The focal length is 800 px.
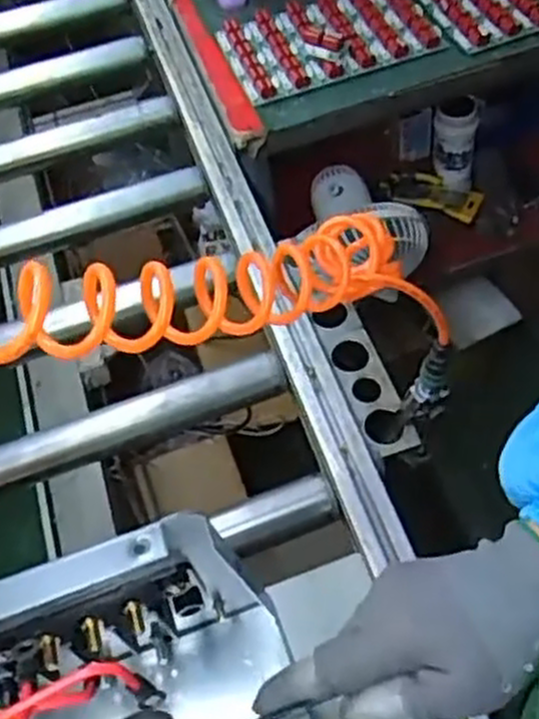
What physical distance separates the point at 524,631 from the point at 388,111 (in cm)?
77.2

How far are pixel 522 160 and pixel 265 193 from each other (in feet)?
2.79

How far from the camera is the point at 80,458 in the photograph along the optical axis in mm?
805

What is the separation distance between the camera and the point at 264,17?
102.9 cm

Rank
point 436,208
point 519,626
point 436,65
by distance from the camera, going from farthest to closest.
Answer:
point 436,208 → point 436,65 → point 519,626

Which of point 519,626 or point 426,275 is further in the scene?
point 426,275

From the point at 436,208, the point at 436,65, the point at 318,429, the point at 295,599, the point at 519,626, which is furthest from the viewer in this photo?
the point at 436,208

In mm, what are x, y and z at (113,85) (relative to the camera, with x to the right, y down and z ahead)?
(-279, -495, 1423)

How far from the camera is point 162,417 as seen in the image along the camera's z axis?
0.81 meters

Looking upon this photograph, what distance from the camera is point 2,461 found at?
80.3cm

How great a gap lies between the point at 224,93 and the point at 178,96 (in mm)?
77

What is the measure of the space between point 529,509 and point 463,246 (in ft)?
3.17

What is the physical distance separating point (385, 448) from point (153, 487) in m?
0.55

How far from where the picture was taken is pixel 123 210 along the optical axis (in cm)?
95.9

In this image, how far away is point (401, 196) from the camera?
137.4 centimetres

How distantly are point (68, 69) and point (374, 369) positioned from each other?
0.62 m

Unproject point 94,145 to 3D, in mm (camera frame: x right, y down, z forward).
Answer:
(-237, -293, 1085)

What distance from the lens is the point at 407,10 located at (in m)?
1.02

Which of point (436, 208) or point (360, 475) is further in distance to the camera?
point (436, 208)

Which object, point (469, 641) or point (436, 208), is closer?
point (469, 641)

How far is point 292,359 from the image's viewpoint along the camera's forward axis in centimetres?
80.1

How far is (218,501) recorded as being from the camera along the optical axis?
1263 mm

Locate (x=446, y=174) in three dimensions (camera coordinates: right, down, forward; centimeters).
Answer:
(30.8, -32.1, 135.1)
